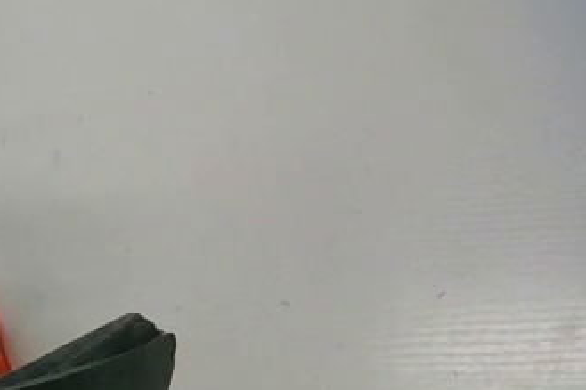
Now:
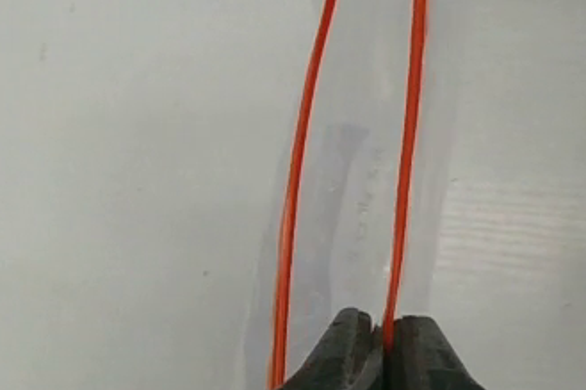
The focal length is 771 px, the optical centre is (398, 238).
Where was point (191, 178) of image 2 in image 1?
[166, 235]
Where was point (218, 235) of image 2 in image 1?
[186, 276]
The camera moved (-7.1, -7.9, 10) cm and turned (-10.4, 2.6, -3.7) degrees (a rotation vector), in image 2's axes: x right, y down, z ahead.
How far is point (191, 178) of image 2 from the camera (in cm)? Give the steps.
Same point in image 1: (166, 235)
Lens distortion: small
With the camera's turn undone = (166, 235) rotated by (10.4, -2.6, 3.7) degrees = (128, 76)
Disparity in y = 76 - 178 = -102 px
Pixels from centre = 76 - 238 = -162 px
Depth = (focal length × move down - pixels from centre × move ahead) / disparity = (771 × (-7.9) - (-162) × 10) / (-102) = (-6090.9 - (-1620)) / (-102) = -4470.9 / (-102) = 43.8 cm
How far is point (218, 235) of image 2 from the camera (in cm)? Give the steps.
Same point in image 1: (186, 276)
Lens distortion: small
With the camera's turn undone = (186, 276) rotated by (10.4, -2.6, 3.7) degrees = (148, 120)
Disparity in y = 120 - 235 = -115 px
Pixels from centre = 120 - 238 = -118 px
Depth = (focal length × move down - pixels from centre × move ahead) / disparity = (771 × (-7.9) - (-118) × 10) / (-115) = (-6090.9 - (-1180)) / (-115) = -4910.9 / (-115) = 42.7 cm
